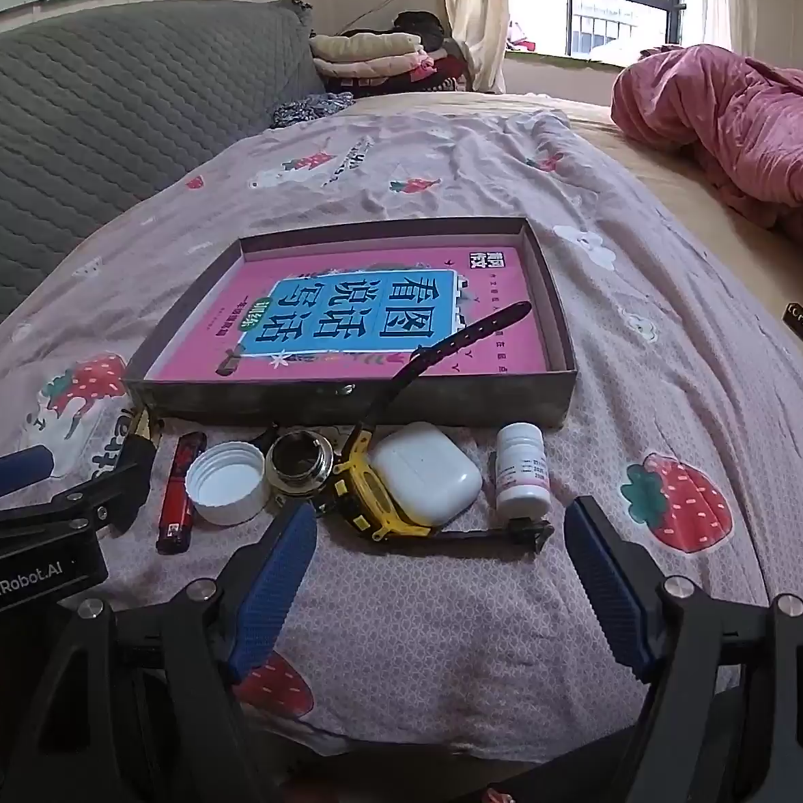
Input: Suppose the white bottle near [521, 456] got nudged directly away from the white cap near [225, 481]. Would it move to the left or right in the image?
Output: right
Input: Does a leftward nudge carry the white cap near [225, 481] toward the centre or away from the centre of the image?
Output: away from the centre
